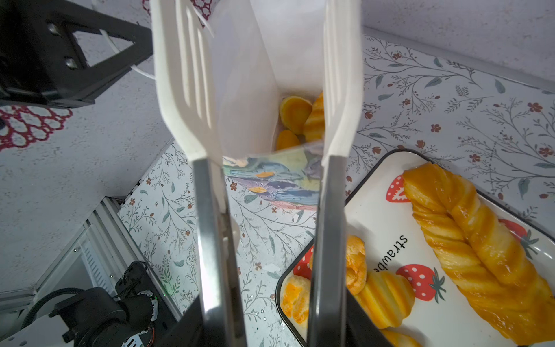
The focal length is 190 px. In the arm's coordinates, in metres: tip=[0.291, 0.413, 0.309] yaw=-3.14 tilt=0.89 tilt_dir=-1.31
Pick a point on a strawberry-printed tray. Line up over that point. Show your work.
Strawberry-printed tray: at (444, 322)
Spot straight below the gripper: (273, 279)
Offset right in the picture ≈ 0.166 m
Offset up in the picture ≈ -0.076 m
Picture right, in the arm's axes = (cos(yaw), sin(yaw)) = (cos(-3.14), sin(-3.14)) = (-1.000, -0.002)
Picture up, in the arm's axes = (-sin(yaw), cos(yaw)) = (0.002, -1.000)
Move = offset right × picture right + offset up × picture up = 0.166 × (-1.000, -0.002) + (-0.076) × (0.002, -1.000) = (-0.166, 0.076) m
Goal = tip + move = (0.291, 0.413) + (-0.166, 0.076) = (0.125, 0.489) m
Length of the move = √((-0.166)² + 0.076²) = 0.183 m
Lined up before the move (within 0.02 m)? 0.183 ≥ 0.02, so no
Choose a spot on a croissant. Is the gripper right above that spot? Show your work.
Croissant: at (478, 252)
Spot straight below the gripper: (273, 279)
Offset right in the picture ≈ 0.217 m
Offset up in the picture ≈ 0.011 m
Picture right, in the arm's axes = (cos(yaw), sin(yaw)) = (cos(-3.14), sin(-3.14)) = (-1.000, -0.002)
Picture up, in the arm's axes = (-sin(yaw), cos(yaw)) = (0.002, -1.000)
Move = offset right × picture right + offset up × picture up = 0.217 × (-1.000, -0.002) + 0.011 × (0.002, -1.000) = (-0.217, -0.011) m
Goal = tip + move = (0.291, 0.413) + (-0.217, -0.011) = (0.074, 0.402) m
Length of the move = √((-0.217)² + (-0.011)²) = 0.217 m
Lined up (within 0.02 m)? 0.217 ≥ 0.02, so no
